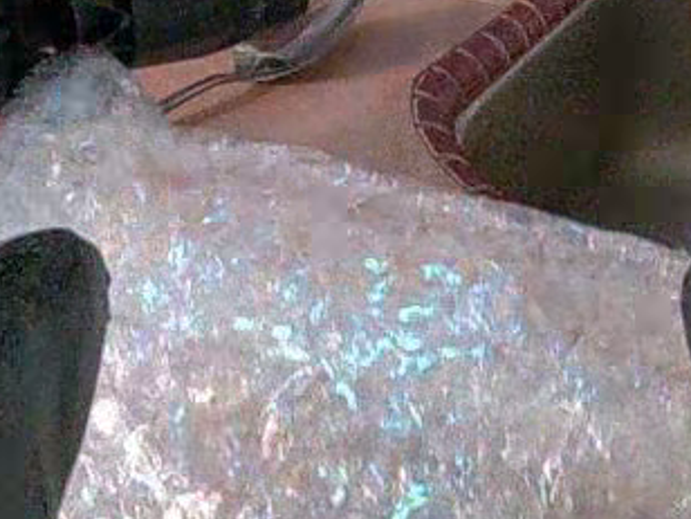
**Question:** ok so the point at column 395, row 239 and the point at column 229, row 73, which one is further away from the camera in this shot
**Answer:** The point at column 229, row 73.

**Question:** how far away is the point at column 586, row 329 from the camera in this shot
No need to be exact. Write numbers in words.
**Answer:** One hundred forty-six millimetres.

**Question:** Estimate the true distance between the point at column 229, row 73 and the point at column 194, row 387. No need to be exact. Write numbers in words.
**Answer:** One hundred ninety-two millimetres.

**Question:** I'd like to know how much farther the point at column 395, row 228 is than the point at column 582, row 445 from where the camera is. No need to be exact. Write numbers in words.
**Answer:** Twenty-four millimetres.

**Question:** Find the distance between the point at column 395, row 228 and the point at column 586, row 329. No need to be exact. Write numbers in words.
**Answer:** Thirty-seven millimetres.

